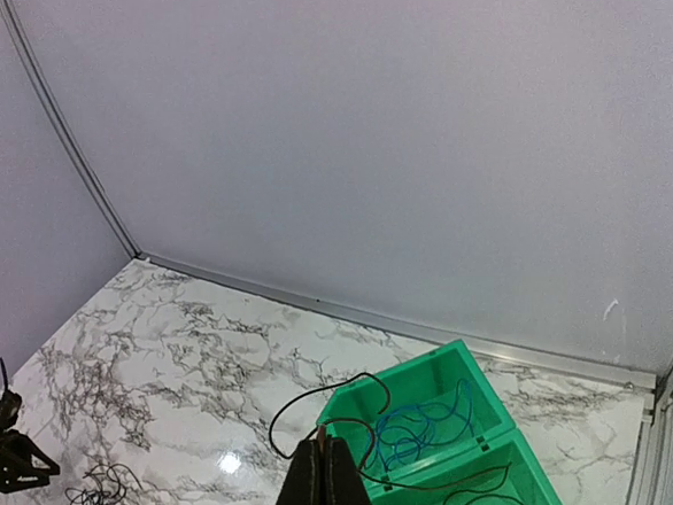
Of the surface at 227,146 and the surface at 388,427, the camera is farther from the surface at 227,146.
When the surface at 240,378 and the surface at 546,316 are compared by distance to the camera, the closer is the surface at 546,316.
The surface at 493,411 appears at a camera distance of 323 mm.
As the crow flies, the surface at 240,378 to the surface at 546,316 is 418 mm.
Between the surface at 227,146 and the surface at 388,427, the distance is 417 mm.
